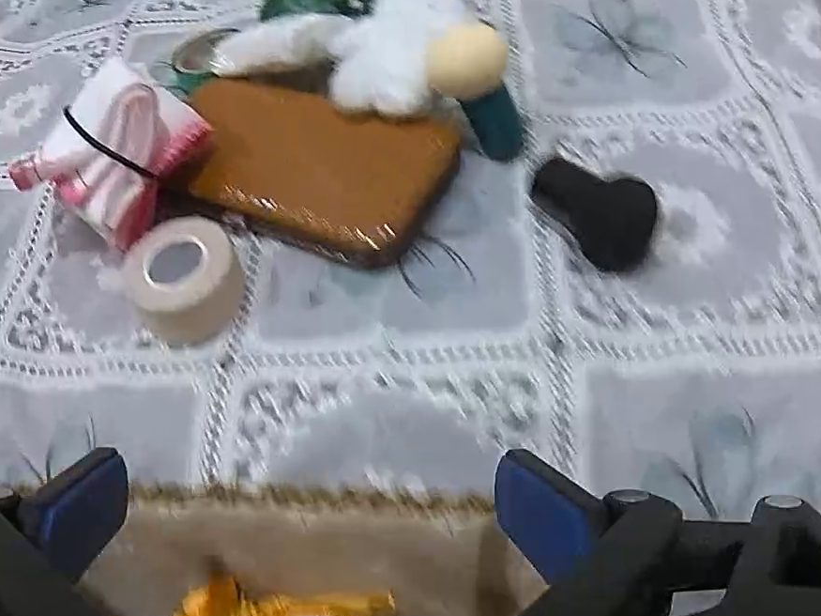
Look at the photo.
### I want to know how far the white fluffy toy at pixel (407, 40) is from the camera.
about 0.309 m

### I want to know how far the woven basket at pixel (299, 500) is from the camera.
about 0.217 m

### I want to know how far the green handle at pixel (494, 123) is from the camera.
about 0.294 m

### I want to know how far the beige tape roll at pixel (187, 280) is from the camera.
about 0.273 m

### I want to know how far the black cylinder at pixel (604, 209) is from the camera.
about 0.248 m

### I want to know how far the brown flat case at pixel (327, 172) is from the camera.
about 0.296 m

